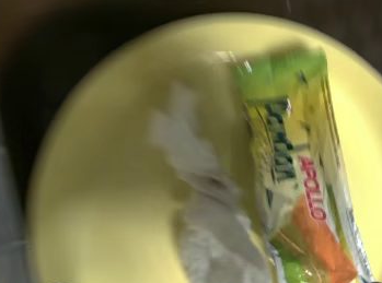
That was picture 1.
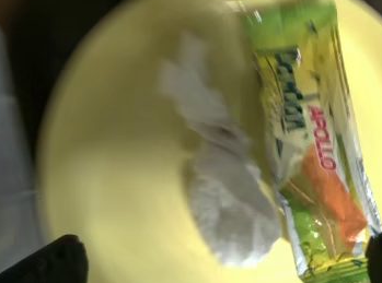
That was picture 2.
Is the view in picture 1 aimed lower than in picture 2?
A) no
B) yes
A) no
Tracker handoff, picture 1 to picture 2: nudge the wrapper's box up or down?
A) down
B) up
B) up
